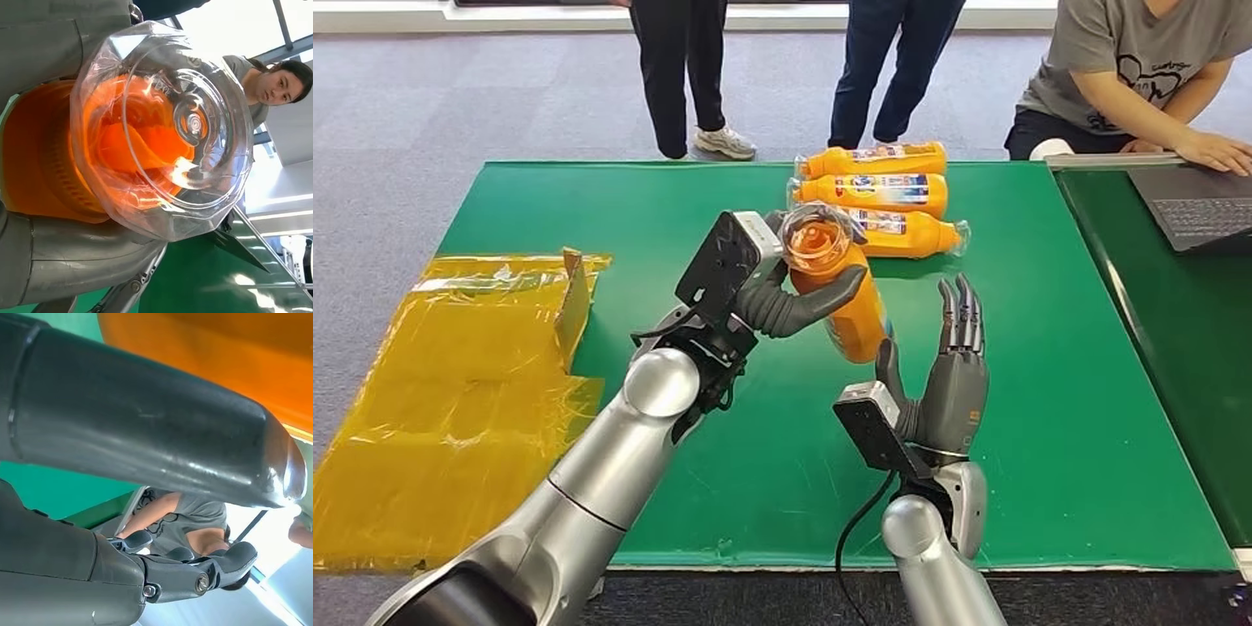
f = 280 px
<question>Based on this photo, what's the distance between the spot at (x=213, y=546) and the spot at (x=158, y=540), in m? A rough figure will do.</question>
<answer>Roughly 0.22 metres</answer>
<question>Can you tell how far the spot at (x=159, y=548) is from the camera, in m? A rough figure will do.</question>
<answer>Roughly 1.08 metres</answer>
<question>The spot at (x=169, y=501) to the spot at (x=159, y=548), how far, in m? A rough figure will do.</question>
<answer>Roughly 0.23 metres</answer>
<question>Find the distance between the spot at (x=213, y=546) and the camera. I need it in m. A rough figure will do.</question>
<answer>Roughly 0.95 metres</answer>
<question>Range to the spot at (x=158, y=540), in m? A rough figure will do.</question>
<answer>Roughly 1.07 metres</answer>
